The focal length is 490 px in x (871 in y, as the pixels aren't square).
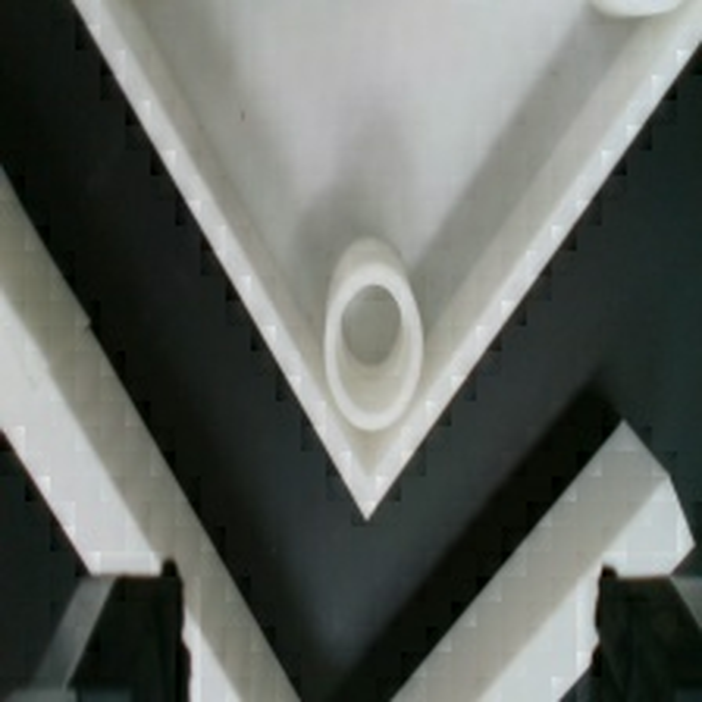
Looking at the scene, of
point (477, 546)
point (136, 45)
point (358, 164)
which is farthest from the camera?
point (477, 546)

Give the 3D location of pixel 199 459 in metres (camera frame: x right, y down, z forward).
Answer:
(-0.062, 0.025, 0.196)

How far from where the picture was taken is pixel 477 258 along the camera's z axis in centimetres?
18.8

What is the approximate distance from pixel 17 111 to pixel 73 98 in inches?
0.78

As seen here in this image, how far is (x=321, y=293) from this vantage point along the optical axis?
0.187 meters

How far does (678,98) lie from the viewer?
181 millimetres

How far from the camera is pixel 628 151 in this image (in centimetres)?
18.4

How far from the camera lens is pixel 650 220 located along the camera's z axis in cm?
18.9

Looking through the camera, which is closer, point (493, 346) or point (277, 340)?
point (277, 340)

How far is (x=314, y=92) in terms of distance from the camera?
6.82 inches

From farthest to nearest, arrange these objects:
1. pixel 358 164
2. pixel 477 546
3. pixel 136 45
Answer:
1. pixel 477 546
2. pixel 358 164
3. pixel 136 45

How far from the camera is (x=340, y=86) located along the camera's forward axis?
17.3 cm

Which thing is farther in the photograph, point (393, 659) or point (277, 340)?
point (393, 659)

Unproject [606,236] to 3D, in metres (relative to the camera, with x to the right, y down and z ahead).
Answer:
(0.095, -0.023, 0.188)

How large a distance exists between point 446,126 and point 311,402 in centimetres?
7.4

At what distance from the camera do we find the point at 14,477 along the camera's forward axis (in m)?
0.196

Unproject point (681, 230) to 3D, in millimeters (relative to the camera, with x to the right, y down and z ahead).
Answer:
(124, -25, 190)

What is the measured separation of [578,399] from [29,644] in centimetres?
23.4

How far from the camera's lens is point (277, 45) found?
6.70 inches

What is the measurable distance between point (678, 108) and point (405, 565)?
143mm

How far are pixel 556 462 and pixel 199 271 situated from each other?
147mm

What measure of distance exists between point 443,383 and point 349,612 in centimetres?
7.9
